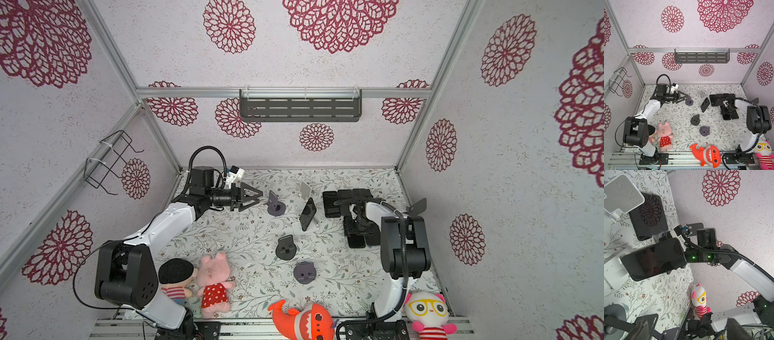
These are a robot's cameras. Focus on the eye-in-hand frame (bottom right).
Query: Which way should the end effector shift to line up with the phone at x=654, y=260, left or right?
Result: left
Query: The stand at x=611, y=270, left of the hand or right of it?
Result: left
